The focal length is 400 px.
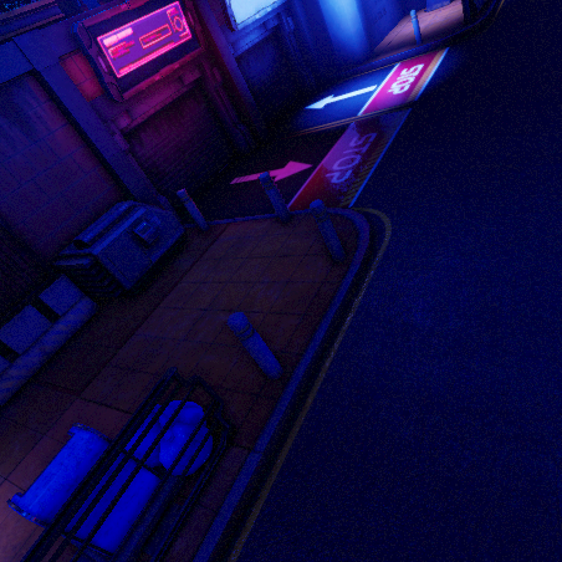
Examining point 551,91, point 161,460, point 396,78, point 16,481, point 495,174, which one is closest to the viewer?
point 161,460

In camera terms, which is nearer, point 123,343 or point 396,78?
point 123,343

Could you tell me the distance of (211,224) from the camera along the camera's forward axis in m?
10.0

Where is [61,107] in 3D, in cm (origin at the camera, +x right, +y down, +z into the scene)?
(-458, -363, 916)

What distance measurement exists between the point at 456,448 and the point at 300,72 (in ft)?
53.9

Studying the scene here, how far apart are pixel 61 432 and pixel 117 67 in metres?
7.99

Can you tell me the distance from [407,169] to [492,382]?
5492 millimetres

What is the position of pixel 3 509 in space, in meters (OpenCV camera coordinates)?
(-3.69, 3.07, 5.55)

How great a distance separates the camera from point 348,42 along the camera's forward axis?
15.9 metres

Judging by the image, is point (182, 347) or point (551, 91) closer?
point (182, 347)

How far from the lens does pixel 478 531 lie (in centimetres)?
301

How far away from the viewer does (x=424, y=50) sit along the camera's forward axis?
14.2m

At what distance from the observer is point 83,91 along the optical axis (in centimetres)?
967

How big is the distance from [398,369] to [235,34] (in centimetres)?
1274

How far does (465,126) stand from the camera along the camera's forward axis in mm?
8560

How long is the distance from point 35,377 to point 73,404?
73.0 inches

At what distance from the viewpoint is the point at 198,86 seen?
1296 centimetres

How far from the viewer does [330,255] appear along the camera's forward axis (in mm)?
6699

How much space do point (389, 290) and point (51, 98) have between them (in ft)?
27.0

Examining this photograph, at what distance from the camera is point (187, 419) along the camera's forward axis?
15.4ft

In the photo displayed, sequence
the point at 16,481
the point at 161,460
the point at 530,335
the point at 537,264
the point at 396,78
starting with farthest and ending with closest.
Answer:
the point at 396,78 > the point at 16,481 > the point at 537,264 > the point at 161,460 > the point at 530,335

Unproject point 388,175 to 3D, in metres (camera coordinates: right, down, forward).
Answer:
(2.30, -2.20, 8.37)

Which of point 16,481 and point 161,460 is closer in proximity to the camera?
point 161,460
